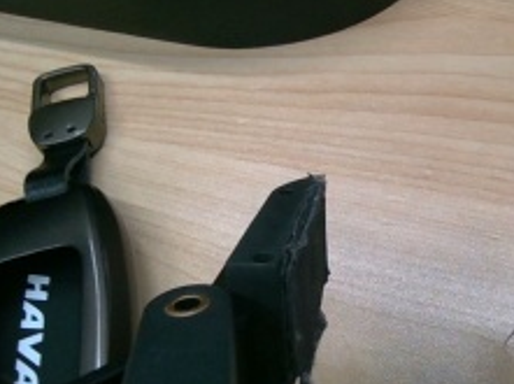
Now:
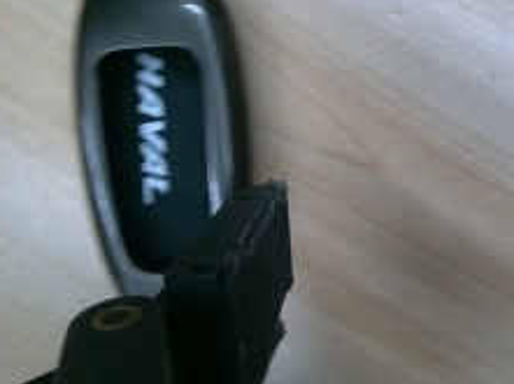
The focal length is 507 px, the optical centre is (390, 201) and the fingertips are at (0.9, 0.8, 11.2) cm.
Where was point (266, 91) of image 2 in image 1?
[153, 280]
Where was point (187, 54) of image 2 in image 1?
[69, 252]
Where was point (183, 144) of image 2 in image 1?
[60, 349]
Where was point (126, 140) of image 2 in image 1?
[2, 360]
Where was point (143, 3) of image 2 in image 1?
[31, 220]
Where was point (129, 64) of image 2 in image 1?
[17, 286]
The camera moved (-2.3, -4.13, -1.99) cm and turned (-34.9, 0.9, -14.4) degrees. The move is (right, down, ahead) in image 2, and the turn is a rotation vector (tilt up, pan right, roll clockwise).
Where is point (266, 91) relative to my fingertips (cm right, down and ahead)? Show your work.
Match in image 1: (153, 280)
Lens distortion: small
Corrected for the turn = (153, 280) rotated by (34.9, -0.9, 14.4) degrees = (138, -121)
Disparity in y = -121 - 91 = -212 px
Pixels from centre = -121 - 201 = -322 px
Depth = (focal length * move down - pixels from centre * move ahead) / disparity = (507 * (-4.13) - (-322) * (-1.99)) / (-212) = (-2093.91 - 640.78) / (-212) = -2734.69 / (-212) = 12.9 cm
Right of the camera = (x - centre x) * depth / focal length = (266 - 390) * 12.9 / 507 = -3.2 cm
Down from the camera = (y - centre y) * depth / focal length = (91 - 201) * 12.9 / 507 = -2.8 cm
From the fingertips = (right, down, depth) - fingertips = (-3.2, -2.8, 12.9) - (0.9, 0.8, 11.2) = (-4.1, -3.6, 1.7) cm
Would closing now pinch that exact spot? no
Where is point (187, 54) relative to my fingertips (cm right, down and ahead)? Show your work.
Match in image 1: (69, 252)
Lens distortion: small
Corrected for the turn = (69, 252) rotated by (34.9, -0.9, 14.4) degrees = (33, -190)
Disparity in y = -190 - 54 = -244 px
Pixels from centre = -190 - 201 = -391 px
Depth = (focal length * move down - pixels from centre * move ahead) / disparity = (507 * (-4.13) - (-391) * (-1.99)) / (-244) = (-2093.91 - 778.09) / (-244) = -2872 / (-244) = 11.8 cm
Right of the camera = (x - centre x) * depth / focal length = (187 - 390) * 11.8 / 507 = -4.7 cm
Down from the camera = (y - centre y) * depth / focal length = (54 - 201) * 11.8 / 507 = -3.4 cm
From the fingertips = (right, down, depth) - fingertips = (-4.7, -3.4, 11.8) - (0.9, 0.8, 11.2) = (-5.6, -4.2, 0.6) cm
Would closing now pinch that exact spot? no
